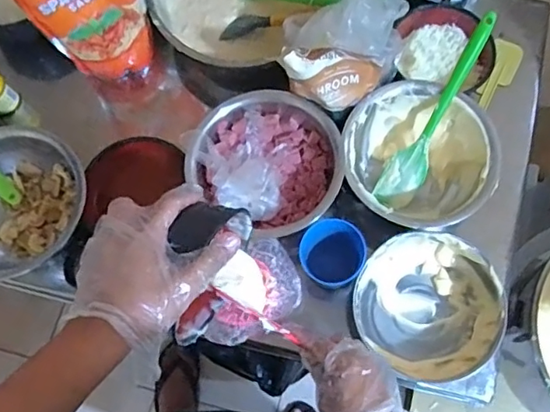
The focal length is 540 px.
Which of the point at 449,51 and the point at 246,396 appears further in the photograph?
the point at 246,396

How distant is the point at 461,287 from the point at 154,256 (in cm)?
41.8

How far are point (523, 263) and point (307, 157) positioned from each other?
51.1 centimetres

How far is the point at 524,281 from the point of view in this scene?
3.066 ft

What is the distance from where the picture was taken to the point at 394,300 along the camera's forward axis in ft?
2.244

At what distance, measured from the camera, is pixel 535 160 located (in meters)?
1.182

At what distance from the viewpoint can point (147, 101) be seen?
877 mm

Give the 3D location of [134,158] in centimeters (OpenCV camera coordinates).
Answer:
(-17.7, -6.1, 71.0)

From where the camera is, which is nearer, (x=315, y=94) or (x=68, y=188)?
(x=315, y=94)

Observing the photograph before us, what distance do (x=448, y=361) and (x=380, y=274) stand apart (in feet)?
0.452

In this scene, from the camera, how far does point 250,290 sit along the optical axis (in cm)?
58.7

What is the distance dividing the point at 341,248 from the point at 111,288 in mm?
329

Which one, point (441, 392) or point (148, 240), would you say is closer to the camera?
point (148, 240)

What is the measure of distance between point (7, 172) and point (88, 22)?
22.8cm

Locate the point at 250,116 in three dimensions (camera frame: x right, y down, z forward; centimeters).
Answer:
(-3.0, -11.7, 71.1)

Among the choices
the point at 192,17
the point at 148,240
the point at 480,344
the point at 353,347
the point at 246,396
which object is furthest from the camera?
the point at 246,396

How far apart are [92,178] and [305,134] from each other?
0.904 feet

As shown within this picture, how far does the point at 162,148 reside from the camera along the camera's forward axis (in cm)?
71.9

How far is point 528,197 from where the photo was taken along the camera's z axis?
47.32 inches

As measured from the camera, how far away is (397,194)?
0.711 m

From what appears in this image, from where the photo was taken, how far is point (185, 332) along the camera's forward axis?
21.73 inches

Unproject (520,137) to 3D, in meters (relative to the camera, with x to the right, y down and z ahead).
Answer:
(0.349, -0.097, 0.744)

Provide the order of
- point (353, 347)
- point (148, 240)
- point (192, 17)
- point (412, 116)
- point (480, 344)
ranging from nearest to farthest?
point (148, 240) < point (353, 347) < point (480, 344) < point (412, 116) < point (192, 17)
